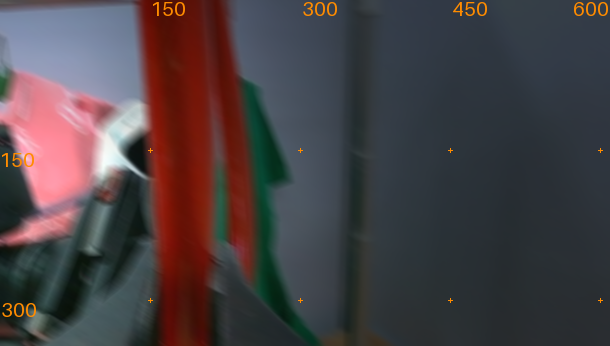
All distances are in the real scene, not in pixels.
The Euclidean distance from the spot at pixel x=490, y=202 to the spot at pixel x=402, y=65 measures 25 centimeters.
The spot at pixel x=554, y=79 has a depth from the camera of 67 centimeters.
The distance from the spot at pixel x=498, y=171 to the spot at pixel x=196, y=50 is 70 centimeters.
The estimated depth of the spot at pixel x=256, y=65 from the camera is 82 centimeters.
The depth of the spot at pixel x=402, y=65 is 87 centimeters.
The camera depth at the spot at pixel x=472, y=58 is 76 centimeters.
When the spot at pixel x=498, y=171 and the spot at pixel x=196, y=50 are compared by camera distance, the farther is the spot at pixel x=498, y=171.
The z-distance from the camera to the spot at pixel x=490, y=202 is 76 centimeters.
